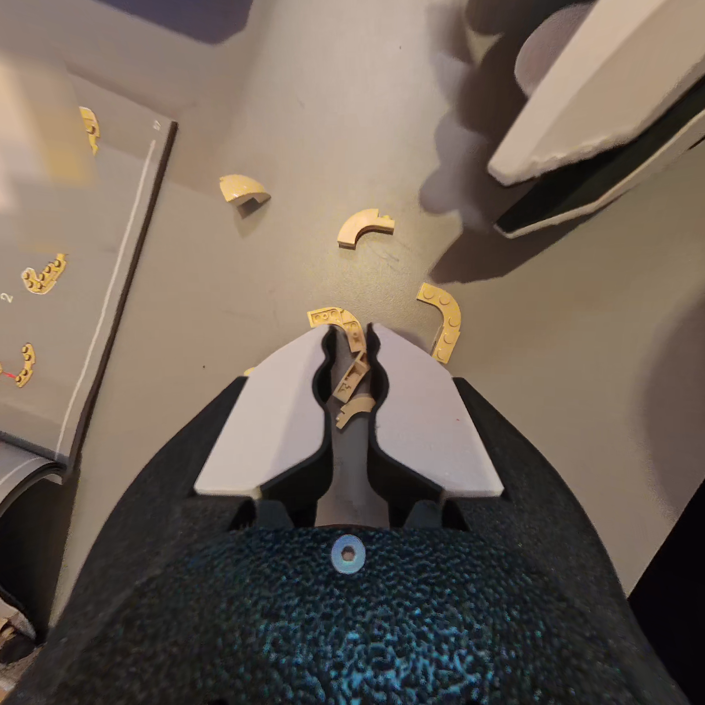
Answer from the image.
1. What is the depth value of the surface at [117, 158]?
5.4 inches.
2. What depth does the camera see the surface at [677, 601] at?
5.9 inches.
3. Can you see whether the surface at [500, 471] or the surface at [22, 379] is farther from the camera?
The surface at [22, 379].
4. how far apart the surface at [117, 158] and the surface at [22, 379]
4.8 inches.
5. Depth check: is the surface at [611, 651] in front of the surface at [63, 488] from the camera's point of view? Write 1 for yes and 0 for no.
1
